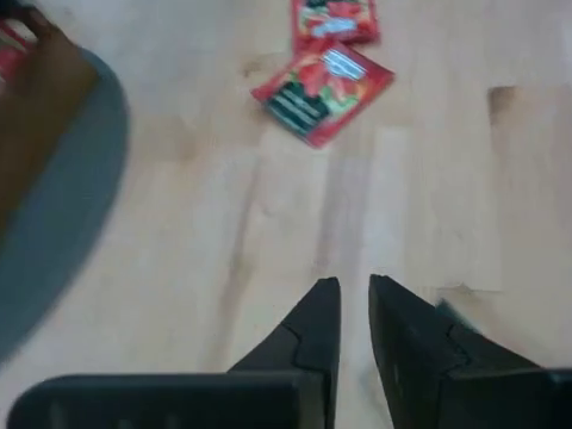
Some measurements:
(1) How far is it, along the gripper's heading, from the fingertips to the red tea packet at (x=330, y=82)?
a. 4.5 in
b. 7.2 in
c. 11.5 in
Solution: b
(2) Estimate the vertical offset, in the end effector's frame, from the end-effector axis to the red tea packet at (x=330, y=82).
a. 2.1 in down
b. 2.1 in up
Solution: b
